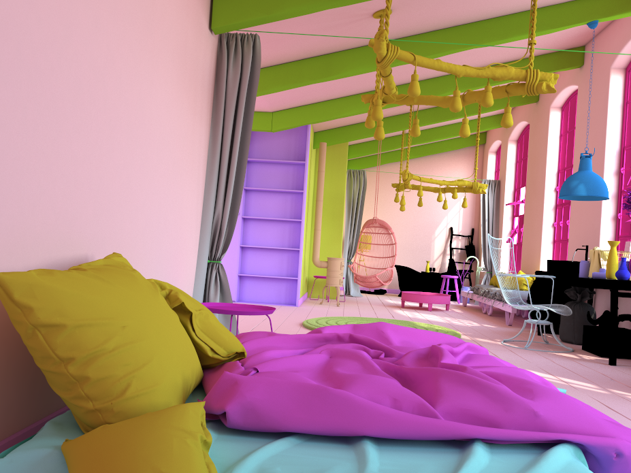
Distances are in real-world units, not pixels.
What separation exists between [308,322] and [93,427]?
524cm

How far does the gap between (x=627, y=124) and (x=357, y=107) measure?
3.60 m

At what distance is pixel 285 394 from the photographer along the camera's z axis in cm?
212

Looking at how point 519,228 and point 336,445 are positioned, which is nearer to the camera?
point 336,445

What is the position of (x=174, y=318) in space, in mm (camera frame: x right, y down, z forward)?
(-574, 333, 2447)

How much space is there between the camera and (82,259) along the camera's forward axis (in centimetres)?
283

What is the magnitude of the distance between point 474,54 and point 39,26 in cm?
684

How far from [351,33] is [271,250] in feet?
14.4

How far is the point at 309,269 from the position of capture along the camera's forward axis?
11895mm

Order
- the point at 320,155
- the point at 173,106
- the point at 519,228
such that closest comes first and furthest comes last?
the point at 173,106 < the point at 320,155 < the point at 519,228

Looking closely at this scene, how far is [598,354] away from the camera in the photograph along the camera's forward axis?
6.30 m

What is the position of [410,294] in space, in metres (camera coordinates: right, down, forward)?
(1.67, 1.02, 10.67)

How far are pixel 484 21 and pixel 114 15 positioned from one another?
16.3 ft

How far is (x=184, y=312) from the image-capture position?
2716 millimetres

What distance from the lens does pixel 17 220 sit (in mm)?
2252

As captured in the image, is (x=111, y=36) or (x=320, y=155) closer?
(x=111, y=36)

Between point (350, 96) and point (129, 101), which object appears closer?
point (129, 101)

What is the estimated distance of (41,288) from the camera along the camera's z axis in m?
1.95

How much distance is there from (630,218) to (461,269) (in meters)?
7.01

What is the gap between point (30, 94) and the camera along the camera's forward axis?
2.30 m

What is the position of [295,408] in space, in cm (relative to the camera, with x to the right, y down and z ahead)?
(-7, 60, 210)

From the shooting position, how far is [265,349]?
9.89ft

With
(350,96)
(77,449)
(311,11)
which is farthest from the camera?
(350,96)
